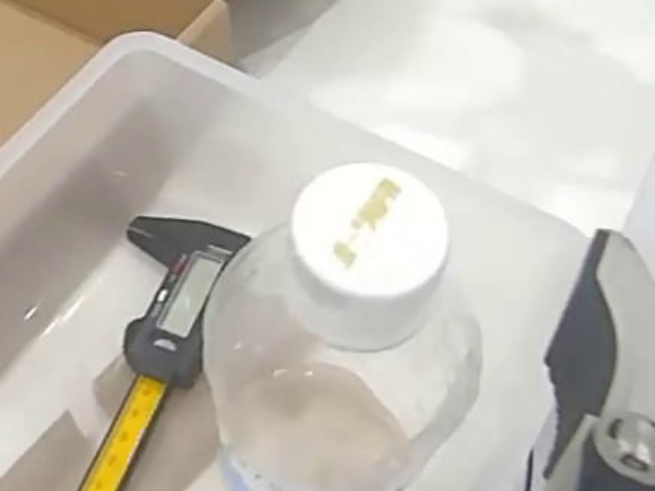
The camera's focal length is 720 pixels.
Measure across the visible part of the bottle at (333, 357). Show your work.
True size ≈ 6.4 cm
Edge pixels: (208, 380), (478, 332)
Size in pixels = √((478 − 208)² + (380 − 332)²) = 274 px
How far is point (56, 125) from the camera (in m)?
0.270
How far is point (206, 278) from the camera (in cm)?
31.1
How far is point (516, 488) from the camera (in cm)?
19.0
